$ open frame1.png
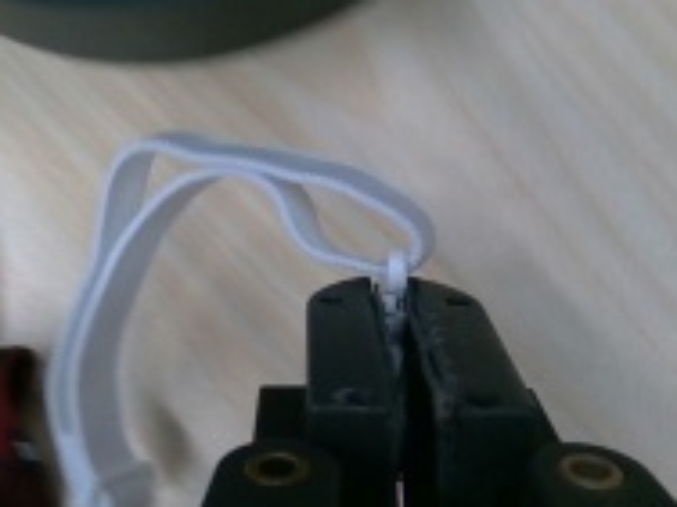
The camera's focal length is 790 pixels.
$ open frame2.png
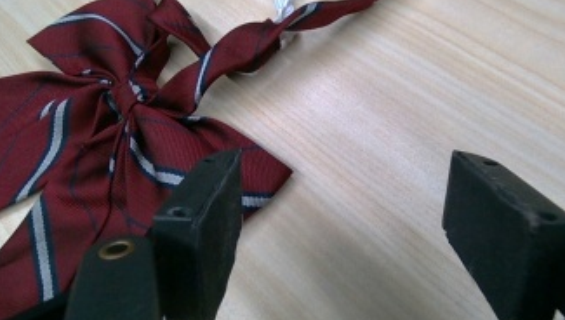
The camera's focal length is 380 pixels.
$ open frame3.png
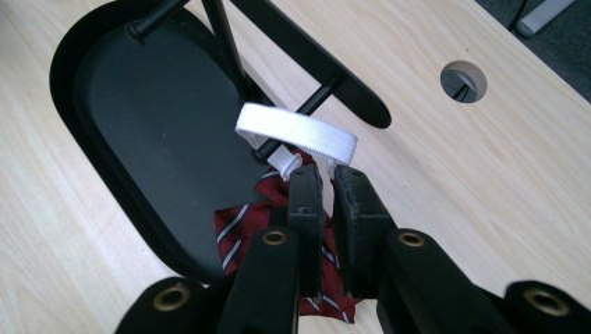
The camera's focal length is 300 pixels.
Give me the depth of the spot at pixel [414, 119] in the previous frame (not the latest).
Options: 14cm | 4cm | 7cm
14cm
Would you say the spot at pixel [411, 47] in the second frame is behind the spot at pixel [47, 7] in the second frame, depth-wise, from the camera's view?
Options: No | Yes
No
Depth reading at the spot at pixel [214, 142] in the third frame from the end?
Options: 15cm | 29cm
15cm
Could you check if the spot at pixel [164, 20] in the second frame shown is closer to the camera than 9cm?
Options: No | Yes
No
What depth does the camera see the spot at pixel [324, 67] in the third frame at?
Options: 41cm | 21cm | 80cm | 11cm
11cm
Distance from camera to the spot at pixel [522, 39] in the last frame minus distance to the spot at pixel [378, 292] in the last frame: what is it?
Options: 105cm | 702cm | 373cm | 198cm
105cm
